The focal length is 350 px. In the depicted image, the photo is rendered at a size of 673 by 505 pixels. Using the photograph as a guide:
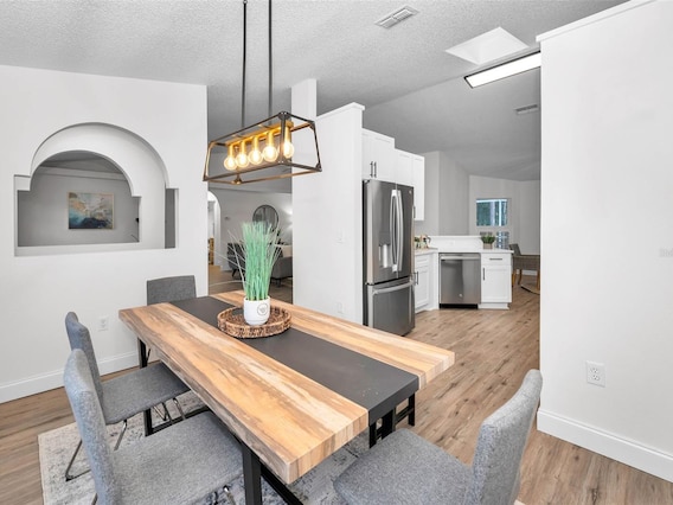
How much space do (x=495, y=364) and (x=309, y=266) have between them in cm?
203

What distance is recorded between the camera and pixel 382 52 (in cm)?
299

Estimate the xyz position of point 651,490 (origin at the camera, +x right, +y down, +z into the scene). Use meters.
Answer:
(1.52, 1.15, 1.78)

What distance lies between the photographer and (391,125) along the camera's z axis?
5.69m

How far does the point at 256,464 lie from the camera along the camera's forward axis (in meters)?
1.13

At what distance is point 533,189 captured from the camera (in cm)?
915

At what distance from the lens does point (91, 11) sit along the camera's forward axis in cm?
215

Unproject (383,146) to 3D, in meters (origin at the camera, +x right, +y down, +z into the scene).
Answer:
(0.52, -1.21, 4.06)

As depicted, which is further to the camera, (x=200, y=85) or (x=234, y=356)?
(x=200, y=85)

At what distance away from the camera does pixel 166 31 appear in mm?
2454

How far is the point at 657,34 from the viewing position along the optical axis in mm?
1864

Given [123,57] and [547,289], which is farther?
[123,57]

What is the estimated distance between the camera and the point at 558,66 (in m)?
2.18

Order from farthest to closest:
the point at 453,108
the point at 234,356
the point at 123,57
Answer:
the point at 453,108
the point at 123,57
the point at 234,356

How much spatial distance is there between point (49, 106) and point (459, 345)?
435 centimetres

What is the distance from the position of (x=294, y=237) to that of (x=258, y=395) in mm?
2881

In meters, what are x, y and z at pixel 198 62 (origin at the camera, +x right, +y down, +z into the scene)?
(-1.18, -1.62, 2.98)

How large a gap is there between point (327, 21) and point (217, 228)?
9152mm

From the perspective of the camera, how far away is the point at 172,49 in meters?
2.71

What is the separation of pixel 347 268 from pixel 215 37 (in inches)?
86.3

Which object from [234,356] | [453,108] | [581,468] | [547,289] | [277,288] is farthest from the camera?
[277,288]

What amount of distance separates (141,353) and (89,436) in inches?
57.0

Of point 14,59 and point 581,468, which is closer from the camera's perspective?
point 581,468
